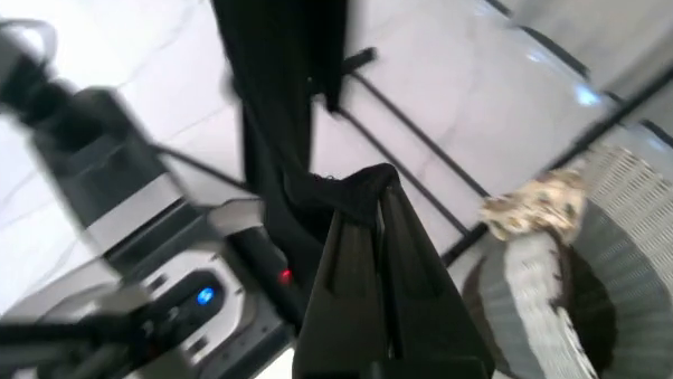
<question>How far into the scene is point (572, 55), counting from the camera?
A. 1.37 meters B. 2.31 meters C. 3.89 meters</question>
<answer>A</answer>
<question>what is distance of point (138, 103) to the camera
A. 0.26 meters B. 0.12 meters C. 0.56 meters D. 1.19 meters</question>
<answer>D</answer>
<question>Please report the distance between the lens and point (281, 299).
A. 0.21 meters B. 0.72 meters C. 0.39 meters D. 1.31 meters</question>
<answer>B</answer>
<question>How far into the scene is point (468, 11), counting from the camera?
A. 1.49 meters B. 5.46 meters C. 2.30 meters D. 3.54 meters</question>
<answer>A</answer>
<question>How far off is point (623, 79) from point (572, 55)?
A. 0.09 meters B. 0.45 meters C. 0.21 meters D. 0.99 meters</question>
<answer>C</answer>
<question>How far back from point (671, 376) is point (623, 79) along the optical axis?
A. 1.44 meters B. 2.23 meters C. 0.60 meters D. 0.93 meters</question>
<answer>C</answer>
